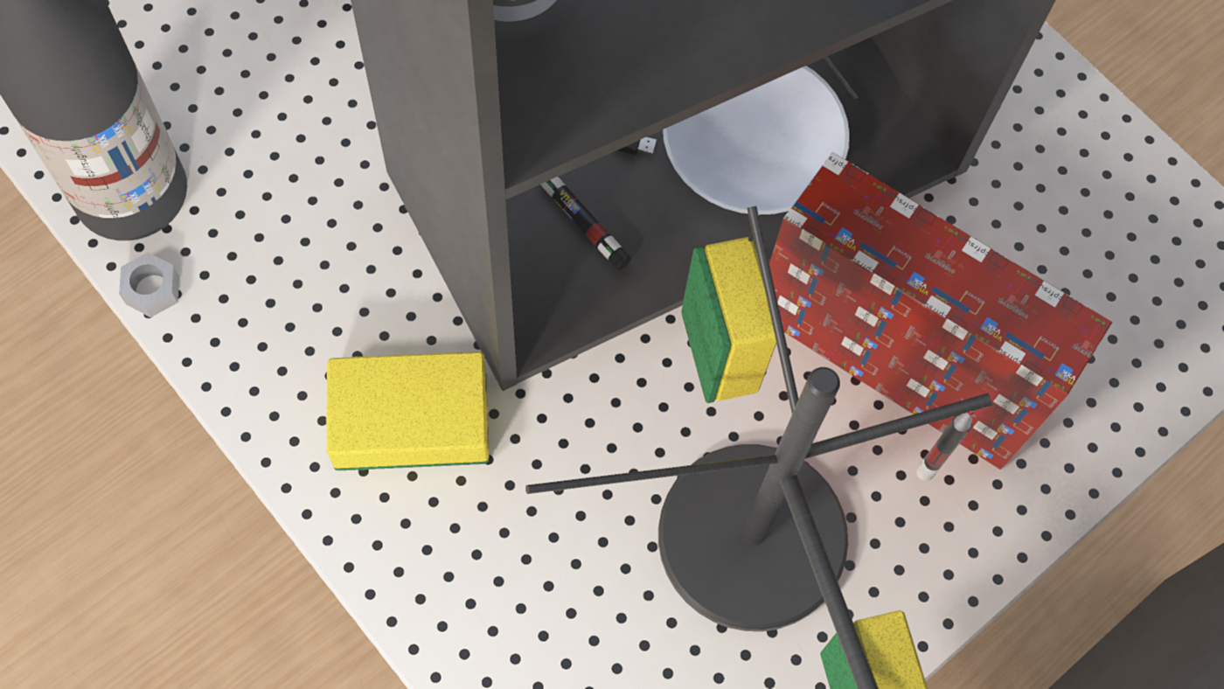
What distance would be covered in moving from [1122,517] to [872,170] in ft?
2.48

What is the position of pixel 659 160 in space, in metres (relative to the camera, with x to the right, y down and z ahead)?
(0.037, -0.144, 1.218)

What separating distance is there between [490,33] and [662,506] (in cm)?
49.1

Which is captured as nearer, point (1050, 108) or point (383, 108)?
point (383, 108)

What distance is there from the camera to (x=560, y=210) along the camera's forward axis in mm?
1199

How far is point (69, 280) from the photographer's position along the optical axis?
1846 mm

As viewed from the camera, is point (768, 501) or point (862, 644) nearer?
point (862, 644)

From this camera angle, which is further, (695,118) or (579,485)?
(695,118)

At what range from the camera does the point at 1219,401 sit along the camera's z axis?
1.17 m

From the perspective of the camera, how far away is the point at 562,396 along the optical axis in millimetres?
1156

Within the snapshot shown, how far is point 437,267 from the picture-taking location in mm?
1189

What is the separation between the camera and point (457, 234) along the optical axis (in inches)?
40.11

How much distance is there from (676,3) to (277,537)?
1.01 m

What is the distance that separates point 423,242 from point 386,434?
174 mm

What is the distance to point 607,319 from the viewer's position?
3.827 feet

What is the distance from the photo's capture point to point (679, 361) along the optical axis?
1.17 m

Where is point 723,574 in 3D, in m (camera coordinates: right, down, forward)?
(0.078, 0.162, 1.096)
